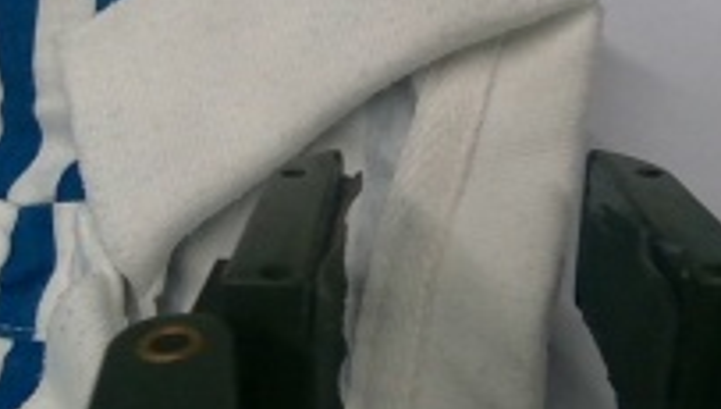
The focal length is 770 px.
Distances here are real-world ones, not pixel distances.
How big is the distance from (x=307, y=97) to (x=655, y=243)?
0.147 feet

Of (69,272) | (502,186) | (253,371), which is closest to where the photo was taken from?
(253,371)

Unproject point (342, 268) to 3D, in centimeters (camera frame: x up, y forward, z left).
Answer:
(-0.7, 8.9, 0.2)

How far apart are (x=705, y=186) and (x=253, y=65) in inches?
3.03

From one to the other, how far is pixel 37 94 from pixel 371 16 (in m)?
0.075

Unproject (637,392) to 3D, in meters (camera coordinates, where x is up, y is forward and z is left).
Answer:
(-0.020, 0.080, -0.029)

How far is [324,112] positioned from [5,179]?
7.4cm

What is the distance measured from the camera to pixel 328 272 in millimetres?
82

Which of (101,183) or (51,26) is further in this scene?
(51,26)

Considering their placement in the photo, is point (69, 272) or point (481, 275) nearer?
point (481, 275)

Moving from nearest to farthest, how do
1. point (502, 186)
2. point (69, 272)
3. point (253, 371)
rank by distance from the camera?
point (253, 371), point (502, 186), point (69, 272)

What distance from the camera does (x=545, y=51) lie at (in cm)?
9.9

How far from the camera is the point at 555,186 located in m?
0.093

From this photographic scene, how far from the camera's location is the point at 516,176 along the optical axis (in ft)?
0.308

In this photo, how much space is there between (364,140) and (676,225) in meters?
0.046

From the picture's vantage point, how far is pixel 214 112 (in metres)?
0.100

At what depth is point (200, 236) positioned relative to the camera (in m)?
0.108

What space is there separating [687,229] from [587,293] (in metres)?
0.019

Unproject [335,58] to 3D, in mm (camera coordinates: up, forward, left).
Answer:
(18, 96, 3)

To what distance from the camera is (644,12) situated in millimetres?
140

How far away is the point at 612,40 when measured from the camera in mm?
138

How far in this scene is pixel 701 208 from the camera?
8.2cm

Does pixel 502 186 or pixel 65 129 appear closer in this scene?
pixel 502 186
